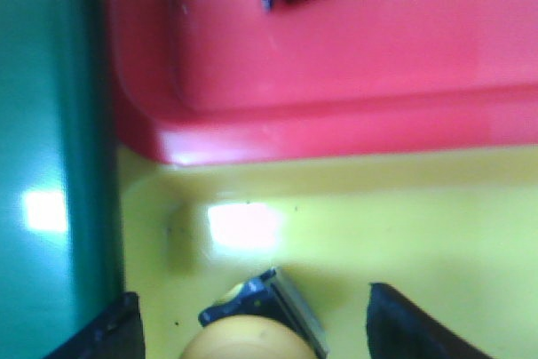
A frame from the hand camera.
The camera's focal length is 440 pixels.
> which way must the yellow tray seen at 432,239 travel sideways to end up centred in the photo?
left
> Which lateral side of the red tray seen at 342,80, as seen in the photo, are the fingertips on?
left
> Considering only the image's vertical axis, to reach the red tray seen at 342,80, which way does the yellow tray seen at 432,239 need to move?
up
